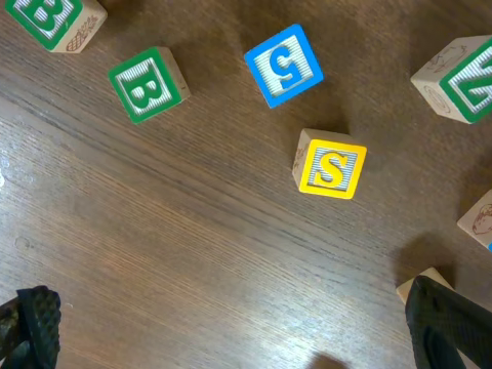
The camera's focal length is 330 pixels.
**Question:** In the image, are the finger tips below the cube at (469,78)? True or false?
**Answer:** true

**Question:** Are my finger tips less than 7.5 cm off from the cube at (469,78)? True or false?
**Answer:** false

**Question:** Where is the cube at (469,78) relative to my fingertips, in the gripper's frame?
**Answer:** right 11.8 cm / up 4.9 cm / forward 9.2 cm

